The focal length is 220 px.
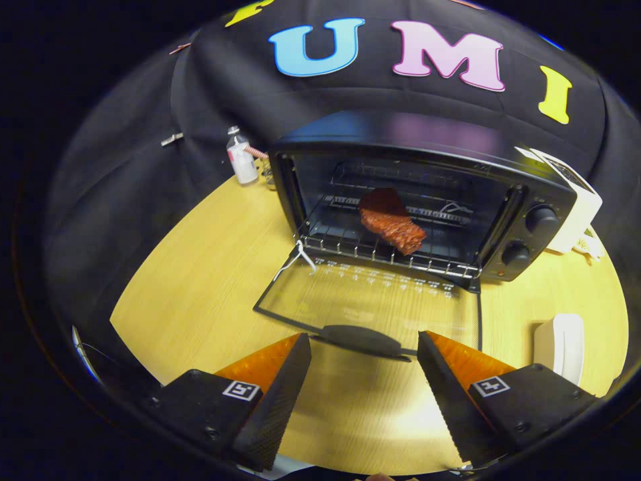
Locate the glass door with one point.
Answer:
[368, 300]

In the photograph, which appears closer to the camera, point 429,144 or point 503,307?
point 429,144

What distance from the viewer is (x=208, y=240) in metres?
0.422

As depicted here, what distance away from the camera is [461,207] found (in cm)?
28.4

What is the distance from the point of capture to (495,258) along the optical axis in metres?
0.198

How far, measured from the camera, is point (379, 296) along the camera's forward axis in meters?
0.264

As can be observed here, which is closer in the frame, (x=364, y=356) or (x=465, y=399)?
(x=465, y=399)

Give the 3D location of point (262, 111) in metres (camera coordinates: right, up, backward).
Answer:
(-0.234, 0.521, -0.633)

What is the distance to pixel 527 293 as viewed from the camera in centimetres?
20.7

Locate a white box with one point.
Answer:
(584, 213)

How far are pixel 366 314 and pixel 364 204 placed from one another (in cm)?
16.1

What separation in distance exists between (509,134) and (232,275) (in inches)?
35.01

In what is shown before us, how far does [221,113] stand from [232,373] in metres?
0.917

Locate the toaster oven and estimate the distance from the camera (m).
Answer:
[421, 200], 0.319 m

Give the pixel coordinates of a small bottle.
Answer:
[242, 160]

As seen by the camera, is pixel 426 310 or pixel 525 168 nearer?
pixel 525 168

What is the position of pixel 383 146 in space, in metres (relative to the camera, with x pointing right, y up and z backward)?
(0.051, 0.094, -0.167)

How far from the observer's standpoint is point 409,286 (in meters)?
0.267

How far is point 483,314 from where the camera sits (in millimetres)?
210

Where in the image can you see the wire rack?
[354, 246]

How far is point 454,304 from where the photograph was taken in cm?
23.1

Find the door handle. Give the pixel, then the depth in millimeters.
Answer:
(361, 339), 188 millimeters

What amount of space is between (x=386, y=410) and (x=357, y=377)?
0.185ft
